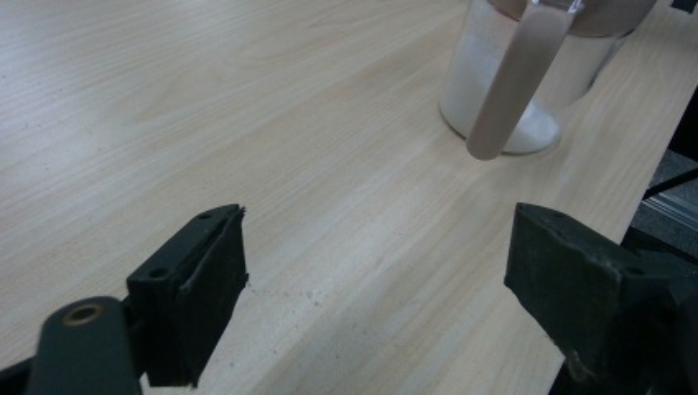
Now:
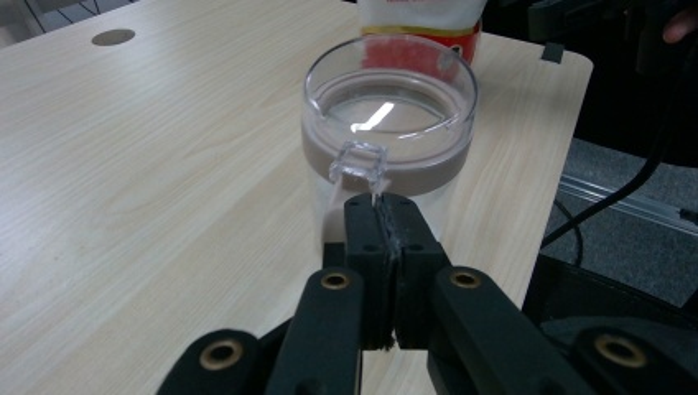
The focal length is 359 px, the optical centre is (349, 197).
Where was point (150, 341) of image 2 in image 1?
[288, 155]
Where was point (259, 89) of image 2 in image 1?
out of view
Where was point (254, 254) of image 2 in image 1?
[380, 110]
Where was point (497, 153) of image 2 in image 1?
[619, 77]
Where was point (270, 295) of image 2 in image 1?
[397, 142]
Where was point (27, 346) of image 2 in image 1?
[182, 137]
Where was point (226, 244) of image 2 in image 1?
[353, 98]
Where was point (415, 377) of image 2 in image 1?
hidden
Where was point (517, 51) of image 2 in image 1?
out of view
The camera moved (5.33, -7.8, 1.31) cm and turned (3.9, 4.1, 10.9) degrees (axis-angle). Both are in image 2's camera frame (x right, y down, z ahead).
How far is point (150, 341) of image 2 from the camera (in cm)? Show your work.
In image 1: (288, 155)
Lens distortion: small
Without the rotation = (288, 155) rotated by (-3.9, -4.1, -10.9) degrees = (257, 194)
Shift in y = 194 − 341 = -147 px
Pixels from centre = 194 − 197 = -3 px
Depth = (focal length × move down − pixels from centre × move ahead) ÷ shift = (359 × (-7.8) − (-3) × 1.31) ÷ (-147) = (-2800.2 − (-3.93)) ÷ (-147) = -2796.27 ÷ (-147) = 19.0 cm
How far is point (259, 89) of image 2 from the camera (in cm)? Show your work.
In image 1: out of view, so can't triangulate
Estimated depth ≈ 35.5 cm
